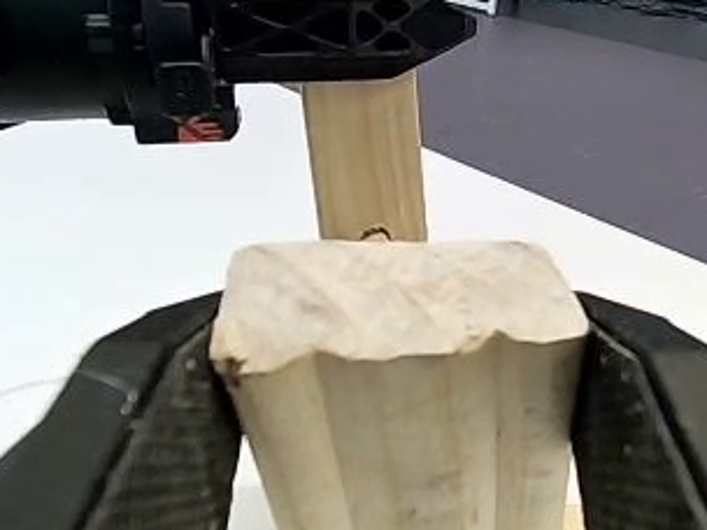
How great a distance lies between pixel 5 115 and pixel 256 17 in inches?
3.03

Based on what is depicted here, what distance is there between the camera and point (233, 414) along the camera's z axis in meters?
0.090

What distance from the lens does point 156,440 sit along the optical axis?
70 mm

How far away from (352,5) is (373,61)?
0.016 meters

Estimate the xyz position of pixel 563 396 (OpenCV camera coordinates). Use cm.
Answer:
(2.6, 1.6, 8.5)

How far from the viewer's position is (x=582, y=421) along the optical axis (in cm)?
8.6

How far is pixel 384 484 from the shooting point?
0.090 meters

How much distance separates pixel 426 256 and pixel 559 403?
0.025 metres

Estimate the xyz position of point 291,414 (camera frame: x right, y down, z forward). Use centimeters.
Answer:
(-0.7, 1.8, 8.5)

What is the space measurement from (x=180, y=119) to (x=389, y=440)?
13.7 centimetres

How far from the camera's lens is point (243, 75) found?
0.199 m

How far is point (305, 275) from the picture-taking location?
9.2 centimetres

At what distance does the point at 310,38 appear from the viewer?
0.639ft

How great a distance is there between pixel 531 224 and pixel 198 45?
1.416ft

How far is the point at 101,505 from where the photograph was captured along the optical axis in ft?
0.199

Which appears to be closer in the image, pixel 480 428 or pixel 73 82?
pixel 480 428

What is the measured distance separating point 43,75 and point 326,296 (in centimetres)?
14.5

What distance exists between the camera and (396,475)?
0.089 meters

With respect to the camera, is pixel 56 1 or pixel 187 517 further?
pixel 56 1

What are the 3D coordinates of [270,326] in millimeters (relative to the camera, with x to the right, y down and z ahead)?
(-10, 7, 85)

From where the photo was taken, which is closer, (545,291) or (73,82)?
(545,291)
